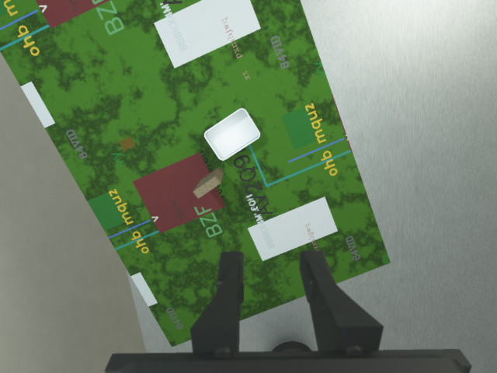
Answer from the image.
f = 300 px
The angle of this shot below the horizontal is 76 degrees.
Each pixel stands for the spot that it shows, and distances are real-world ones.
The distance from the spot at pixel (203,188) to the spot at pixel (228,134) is 110 millimetres.
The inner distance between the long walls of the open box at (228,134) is 48 millimetres.
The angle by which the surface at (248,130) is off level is 0 degrees.
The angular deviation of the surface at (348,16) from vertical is 90 degrees.
